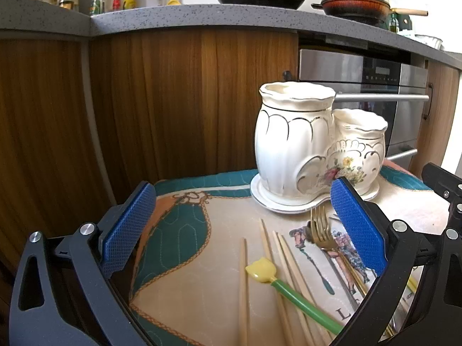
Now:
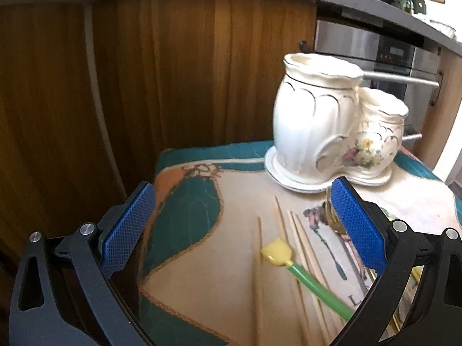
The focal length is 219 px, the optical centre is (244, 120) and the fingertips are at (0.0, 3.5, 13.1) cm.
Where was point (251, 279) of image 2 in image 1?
[236, 295]
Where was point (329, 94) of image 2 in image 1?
[301, 117]
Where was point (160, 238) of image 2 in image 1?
[150, 258]
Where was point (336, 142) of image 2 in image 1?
[313, 162]
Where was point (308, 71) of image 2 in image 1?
[280, 98]
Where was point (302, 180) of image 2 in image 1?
[286, 202]
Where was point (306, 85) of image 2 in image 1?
[279, 111]
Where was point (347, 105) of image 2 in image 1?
[320, 126]
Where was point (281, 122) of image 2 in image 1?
[260, 148]
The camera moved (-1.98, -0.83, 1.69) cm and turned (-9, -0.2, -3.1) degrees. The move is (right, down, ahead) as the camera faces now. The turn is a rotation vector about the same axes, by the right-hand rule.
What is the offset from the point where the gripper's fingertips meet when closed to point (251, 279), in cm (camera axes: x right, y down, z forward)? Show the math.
Same point in image 1: (236, 295)
Lens distortion: too large to triangulate
Estimated depth ≈ 15.0 cm
Right of the camera ≈ 0.6 cm
Down from the camera ≈ 13.5 cm
Offset = (right, down, depth) - fingertips = (0.6, 13.5, 15.0) - (0.0, 3.5, 13.1) = (0.6, 10.0, 1.9) cm
Between the fingers? no
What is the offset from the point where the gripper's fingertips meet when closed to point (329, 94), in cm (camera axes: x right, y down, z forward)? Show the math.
Same point in image 1: (301, 117)
Lens distortion: too large to triangulate
Estimated depth ≈ 18.5 cm
Right of the camera ≈ 7.7 cm
Down from the camera ≈ -2.4 cm
Offset = (right, down, depth) - fingertips = (7.7, -2.4, 18.5) - (0.0, 3.5, 13.1) = (7.7, -5.9, 5.4) cm
Between the fingers? no
